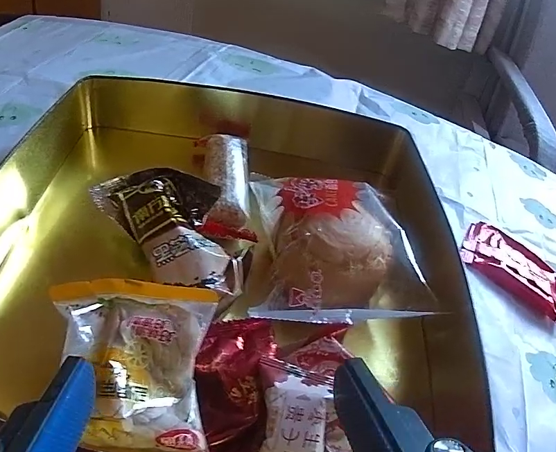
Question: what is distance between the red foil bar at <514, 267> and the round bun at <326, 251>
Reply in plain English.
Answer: The round bun at <326, 251> lies at a distance from the red foil bar at <514, 267> of about 7.6 inches.

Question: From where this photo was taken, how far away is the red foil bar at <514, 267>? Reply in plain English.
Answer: Along the camera's viewing axis, the red foil bar at <514, 267> is 12.4 inches out.

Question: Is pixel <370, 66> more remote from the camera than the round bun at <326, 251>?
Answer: Yes.

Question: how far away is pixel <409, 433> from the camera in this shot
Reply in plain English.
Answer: In camera coordinates, pixel <409, 433> has a depth of 3.2 inches.

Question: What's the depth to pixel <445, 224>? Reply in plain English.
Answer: In this image, the depth of pixel <445, 224> is roughly 10.2 inches.

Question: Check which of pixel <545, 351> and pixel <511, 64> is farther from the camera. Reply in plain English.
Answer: Out of pixel <545, 351> and pixel <511, 64>, the one further from the camera is pixel <511, 64>.

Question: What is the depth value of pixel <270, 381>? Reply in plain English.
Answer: Pixel <270, 381> sits 7.0 inches from the camera.

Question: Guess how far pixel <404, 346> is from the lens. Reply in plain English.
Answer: Looking through the camera, pixel <404, 346> is about 9.8 inches away.

